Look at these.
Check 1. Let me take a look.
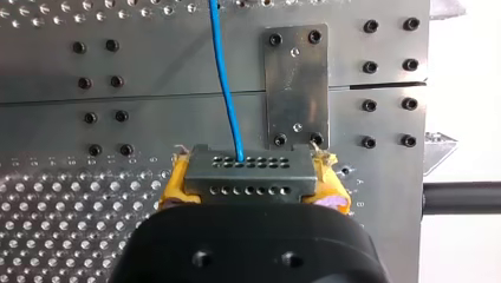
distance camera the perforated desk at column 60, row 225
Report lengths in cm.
approximately 35.4cm

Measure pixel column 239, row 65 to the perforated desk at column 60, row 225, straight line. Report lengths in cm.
approximately 23.6cm

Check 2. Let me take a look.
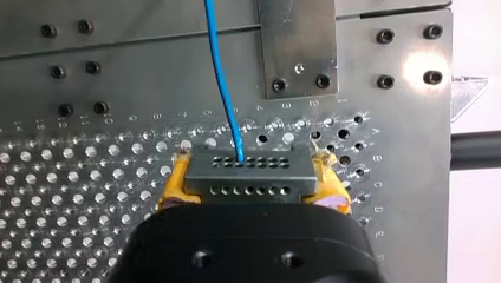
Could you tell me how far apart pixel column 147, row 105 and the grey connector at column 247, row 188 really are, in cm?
approximately 19.0cm

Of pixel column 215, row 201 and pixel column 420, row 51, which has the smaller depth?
pixel column 215, row 201

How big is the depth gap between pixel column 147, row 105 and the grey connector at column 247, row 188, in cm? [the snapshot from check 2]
approximately 16.6cm

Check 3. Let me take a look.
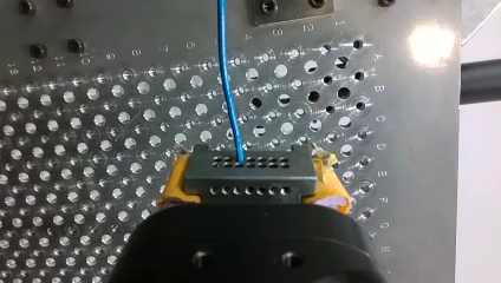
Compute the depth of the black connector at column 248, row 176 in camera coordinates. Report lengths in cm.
approximately 11.1cm

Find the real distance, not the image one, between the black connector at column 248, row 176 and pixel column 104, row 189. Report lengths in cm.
approximately 21.3cm

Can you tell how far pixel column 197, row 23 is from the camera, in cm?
approximately 24.6cm

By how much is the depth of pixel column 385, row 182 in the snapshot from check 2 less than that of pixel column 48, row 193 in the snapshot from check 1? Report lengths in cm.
6.3cm

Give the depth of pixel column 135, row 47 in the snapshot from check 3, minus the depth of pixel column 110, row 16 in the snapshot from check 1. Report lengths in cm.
-6.8cm

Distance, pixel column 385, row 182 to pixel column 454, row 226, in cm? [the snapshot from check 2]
approximately 8.6cm

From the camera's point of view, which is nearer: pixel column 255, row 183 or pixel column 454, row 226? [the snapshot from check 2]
pixel column 255, row 183

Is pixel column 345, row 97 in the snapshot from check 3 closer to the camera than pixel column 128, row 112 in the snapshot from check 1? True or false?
true

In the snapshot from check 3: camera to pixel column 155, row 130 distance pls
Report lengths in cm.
approximately 27.0cm

